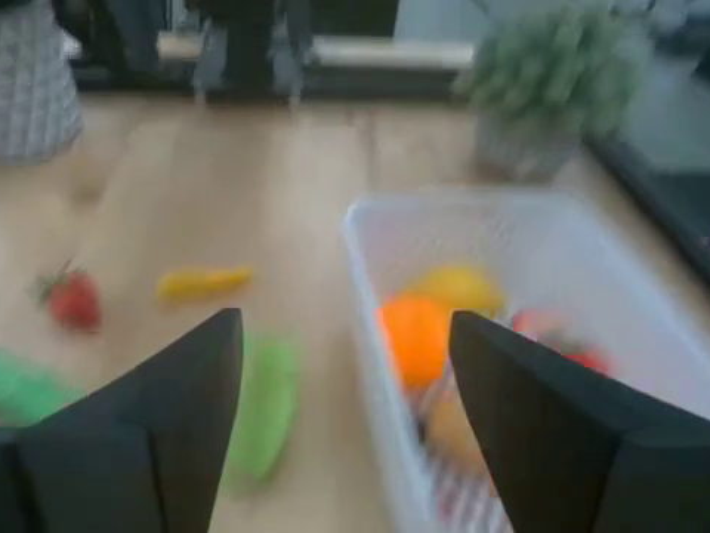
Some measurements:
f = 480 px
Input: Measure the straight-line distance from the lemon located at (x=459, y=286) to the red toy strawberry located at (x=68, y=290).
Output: 245 mm
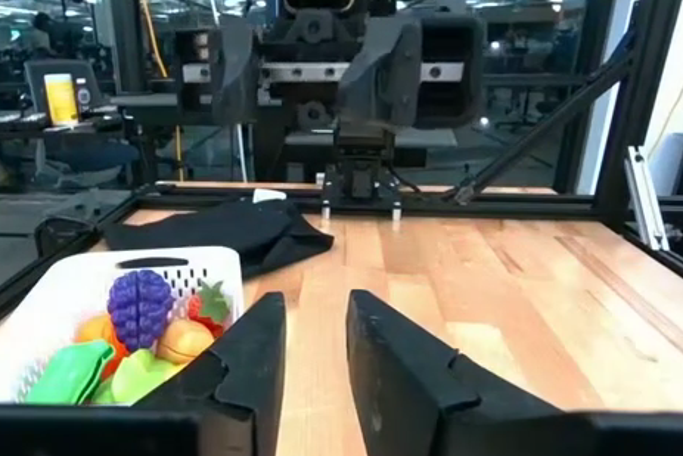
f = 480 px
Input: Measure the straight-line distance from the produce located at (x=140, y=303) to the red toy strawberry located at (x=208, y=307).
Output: 55 mm
